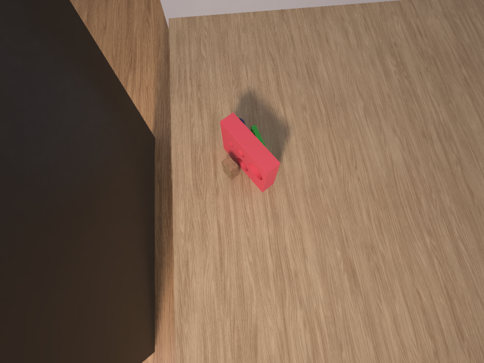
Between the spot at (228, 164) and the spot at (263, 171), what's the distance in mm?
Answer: About 115 millimeters.
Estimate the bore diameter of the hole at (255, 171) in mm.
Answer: About 52 millimeters.
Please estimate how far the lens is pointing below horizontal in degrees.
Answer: About 71 deg.
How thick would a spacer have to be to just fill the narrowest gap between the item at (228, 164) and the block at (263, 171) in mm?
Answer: About 18 millimeters.
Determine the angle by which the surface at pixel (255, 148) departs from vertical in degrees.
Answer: About 90 deg.
